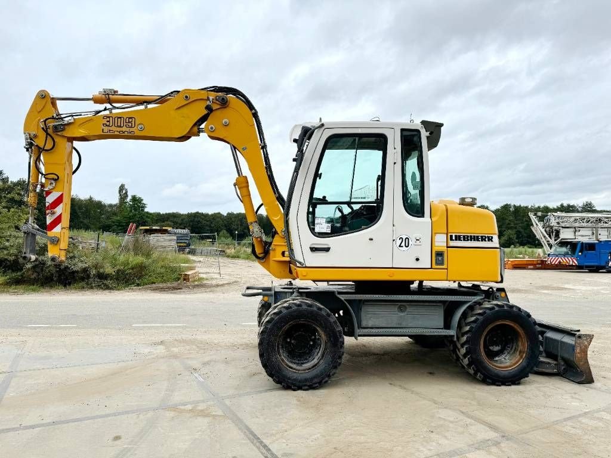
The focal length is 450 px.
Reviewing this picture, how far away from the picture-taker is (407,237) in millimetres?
5336

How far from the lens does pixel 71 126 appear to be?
19.6 ft

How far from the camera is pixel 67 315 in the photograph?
31.5 ft

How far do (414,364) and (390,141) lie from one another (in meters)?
3.01

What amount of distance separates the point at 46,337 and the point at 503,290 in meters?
6.94

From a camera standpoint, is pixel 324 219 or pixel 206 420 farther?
pixel 324 219

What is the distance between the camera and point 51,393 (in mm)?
4734

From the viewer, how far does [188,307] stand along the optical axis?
36.6 ft

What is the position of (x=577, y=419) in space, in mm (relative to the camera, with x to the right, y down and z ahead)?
(2535, 1778, 4215)

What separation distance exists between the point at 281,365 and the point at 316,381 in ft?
1.39

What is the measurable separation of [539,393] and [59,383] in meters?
5.33

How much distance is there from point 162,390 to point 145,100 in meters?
3.79

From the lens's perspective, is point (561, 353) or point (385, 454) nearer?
point (385, 454)

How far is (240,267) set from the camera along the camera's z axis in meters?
25.5

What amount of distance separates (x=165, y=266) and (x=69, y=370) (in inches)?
478

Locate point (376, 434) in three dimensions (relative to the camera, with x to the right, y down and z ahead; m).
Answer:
(0.60, 1.73, 3.79)

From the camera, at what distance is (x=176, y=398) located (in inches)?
180

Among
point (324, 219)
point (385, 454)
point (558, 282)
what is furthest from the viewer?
point (558, 282)

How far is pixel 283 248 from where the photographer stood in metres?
6.08

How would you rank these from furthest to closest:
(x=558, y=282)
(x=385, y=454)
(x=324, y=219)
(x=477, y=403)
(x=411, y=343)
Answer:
(x=558, y=282) → (x=411, y=343) → (x=324, y=219) → (x=477, y=403) → (x=385, y=454)

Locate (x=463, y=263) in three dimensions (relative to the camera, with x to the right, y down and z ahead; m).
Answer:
(1.89, 0.41, 5.41)

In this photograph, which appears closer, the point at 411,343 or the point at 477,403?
the point at 477,403

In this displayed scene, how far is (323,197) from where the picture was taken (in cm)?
549
